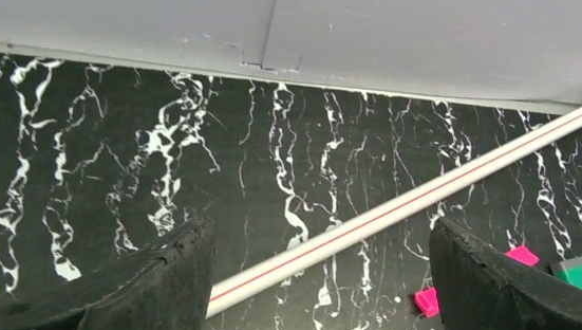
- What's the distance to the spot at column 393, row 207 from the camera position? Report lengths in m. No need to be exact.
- about 0.49 m
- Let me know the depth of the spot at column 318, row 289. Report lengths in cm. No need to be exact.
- about 47 cm
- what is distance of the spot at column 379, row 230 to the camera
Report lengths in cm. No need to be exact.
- about 48 cm
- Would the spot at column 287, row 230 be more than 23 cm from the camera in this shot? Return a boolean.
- true
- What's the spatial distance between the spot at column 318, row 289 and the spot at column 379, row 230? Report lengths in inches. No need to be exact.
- about 4 in
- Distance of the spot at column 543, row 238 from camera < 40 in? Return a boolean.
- true
